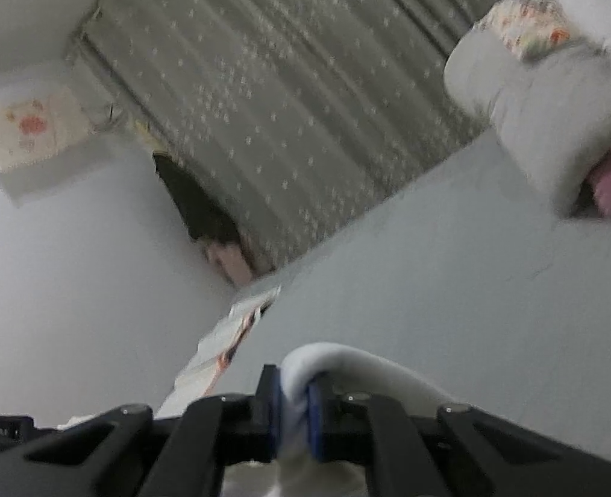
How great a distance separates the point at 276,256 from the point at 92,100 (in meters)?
1.729

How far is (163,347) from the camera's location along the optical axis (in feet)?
7.630

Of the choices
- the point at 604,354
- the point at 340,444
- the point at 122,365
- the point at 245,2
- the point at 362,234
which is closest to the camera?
the point at 340,444

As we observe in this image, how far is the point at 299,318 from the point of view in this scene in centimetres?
121.2

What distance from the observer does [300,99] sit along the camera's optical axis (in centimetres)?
258.0

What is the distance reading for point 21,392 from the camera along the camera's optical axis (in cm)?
159.1

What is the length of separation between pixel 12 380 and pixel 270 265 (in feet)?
5.918

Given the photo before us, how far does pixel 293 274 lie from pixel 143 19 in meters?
2.137

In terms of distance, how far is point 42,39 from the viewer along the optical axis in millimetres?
2504

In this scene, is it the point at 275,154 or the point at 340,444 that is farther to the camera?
the point at 275,154

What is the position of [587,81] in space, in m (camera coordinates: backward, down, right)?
(-0.511, -0.240, 0.397)

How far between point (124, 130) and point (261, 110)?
1067mm

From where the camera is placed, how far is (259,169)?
2851mm

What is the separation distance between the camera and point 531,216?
2.403 feet

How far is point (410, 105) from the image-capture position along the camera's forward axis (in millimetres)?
2403

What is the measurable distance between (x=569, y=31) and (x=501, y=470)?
722 mm

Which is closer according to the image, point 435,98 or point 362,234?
point 362,234

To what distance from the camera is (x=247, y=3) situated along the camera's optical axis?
2391 mm

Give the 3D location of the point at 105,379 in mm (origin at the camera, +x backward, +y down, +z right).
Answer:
(-1954, 624, -970)

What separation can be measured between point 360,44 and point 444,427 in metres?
2.561

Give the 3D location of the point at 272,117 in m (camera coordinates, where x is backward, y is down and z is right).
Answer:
(-2.681, -0.808, -0.202)

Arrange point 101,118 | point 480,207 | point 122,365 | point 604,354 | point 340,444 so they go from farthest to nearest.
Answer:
1. point 101,118
2. point 122,365
3. point 480,207
4. point 604,354
5. point 340,444

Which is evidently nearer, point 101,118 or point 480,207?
point 480,207
